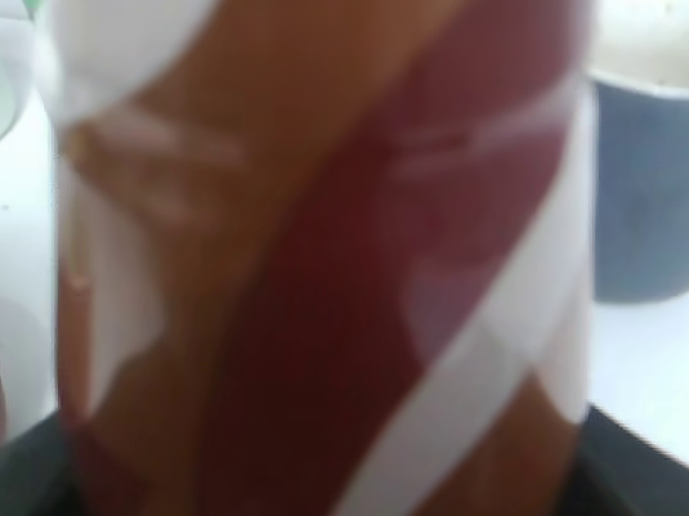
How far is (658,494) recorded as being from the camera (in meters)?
0.071

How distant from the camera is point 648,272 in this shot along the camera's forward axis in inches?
7.92

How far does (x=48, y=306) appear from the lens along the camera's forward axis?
8.91 inches

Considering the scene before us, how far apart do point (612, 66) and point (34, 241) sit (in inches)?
9.04

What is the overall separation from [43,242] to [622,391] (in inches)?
8.55

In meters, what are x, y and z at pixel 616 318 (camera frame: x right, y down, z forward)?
(0.090, 0.020, 0.212)

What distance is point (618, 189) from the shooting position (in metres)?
0.182

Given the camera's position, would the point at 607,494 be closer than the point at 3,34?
Yes

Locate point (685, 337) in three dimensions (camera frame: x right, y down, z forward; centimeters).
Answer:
(10.9, 2.5, 20.6)

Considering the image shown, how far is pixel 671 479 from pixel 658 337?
14.6 centimetres

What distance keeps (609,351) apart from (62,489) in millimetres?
175

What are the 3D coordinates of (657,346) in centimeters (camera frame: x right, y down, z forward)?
(9.9, 2.8, 20.4)

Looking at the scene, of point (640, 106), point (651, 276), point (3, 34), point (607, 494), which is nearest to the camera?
point (607, 494)

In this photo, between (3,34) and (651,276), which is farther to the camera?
(3,34)

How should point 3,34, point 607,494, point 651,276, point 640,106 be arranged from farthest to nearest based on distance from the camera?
point 3,34
point 651,276
point 640,106
point 607,494

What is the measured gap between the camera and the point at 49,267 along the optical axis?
0.242 m

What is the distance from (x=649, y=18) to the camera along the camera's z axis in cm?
21.9

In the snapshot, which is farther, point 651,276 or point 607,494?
point 651,276

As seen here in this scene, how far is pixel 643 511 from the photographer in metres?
0.067

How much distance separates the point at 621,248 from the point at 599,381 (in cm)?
4.1

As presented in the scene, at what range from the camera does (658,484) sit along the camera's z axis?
0.073 metres

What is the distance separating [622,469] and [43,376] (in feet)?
0.595

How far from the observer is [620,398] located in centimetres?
19.1
